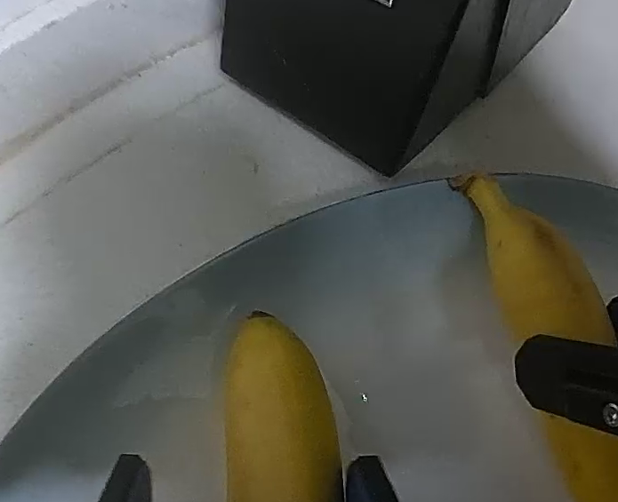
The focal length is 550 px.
Identify the one closer to the camera: the spot at 320,461 or the spot at 129,227.

the spot at 320,461

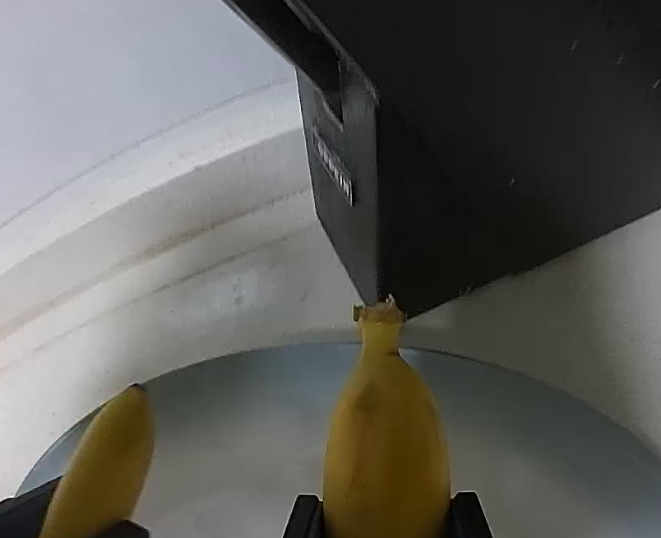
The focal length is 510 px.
Identify the one closer to the camera: the spot at 543,518 or the spot at 325,30.

the spot at 325,30

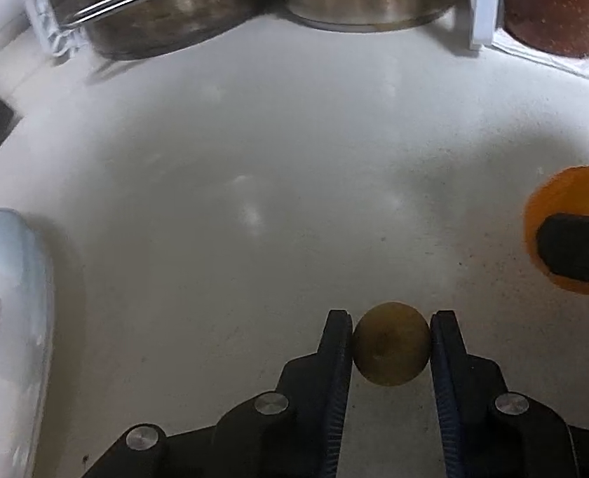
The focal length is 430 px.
Identify the one closer to the camera: the spot at 393,106 or the small round brown-yellow fruit at pixel 390,345.

the small round brown-yellow fruit at pixel 390,345

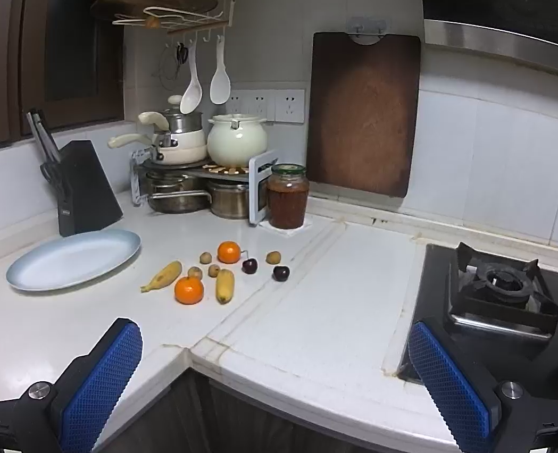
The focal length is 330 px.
Identify the one closer to the camera: the spot at 266,357 or the spot at 260,289.

the spot at 266,357

